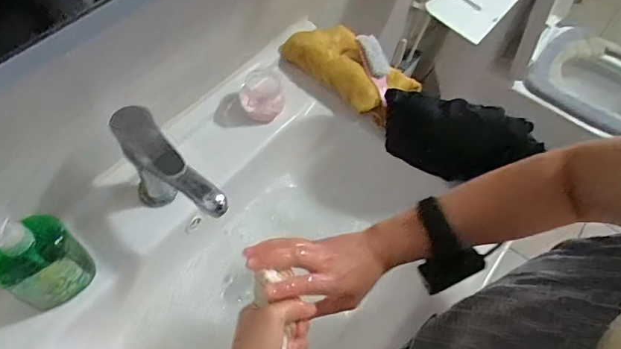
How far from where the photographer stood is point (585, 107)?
1.268 metres

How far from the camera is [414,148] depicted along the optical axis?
677 mm

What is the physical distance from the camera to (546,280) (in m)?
0.267

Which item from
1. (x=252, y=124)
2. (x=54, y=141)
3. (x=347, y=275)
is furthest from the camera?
(x=252, y=124)

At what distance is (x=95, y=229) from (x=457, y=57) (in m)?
1.080

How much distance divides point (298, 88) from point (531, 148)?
1.149ft

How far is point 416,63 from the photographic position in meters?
1.418

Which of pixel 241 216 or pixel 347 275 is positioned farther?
pixel 241 216

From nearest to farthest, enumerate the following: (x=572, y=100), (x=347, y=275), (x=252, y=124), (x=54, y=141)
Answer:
(x=347, y=275)
(x=54, y=141)
(x=252, y=124)
(x=572, y=100)

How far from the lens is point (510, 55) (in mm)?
1317

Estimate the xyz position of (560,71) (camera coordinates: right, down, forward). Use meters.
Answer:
(0.718, -0.297, 1.330)

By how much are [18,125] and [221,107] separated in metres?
0.272

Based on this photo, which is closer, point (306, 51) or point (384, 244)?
point (384, 244)

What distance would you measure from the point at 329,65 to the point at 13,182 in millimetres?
466

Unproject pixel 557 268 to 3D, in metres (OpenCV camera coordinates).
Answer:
(0.146, 0.056, 0.272)

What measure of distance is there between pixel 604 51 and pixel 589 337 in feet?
4.593

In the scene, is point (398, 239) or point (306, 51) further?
point (306, 51)

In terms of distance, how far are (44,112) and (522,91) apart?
1188 mm

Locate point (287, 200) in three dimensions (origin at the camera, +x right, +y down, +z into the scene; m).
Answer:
(-0.038, 0.043, 0.723)

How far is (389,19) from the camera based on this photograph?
118.3 centimetres

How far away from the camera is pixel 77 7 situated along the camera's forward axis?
2.286 ft

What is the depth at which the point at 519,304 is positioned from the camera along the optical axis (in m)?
0.263

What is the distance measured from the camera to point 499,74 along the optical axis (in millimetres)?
1365
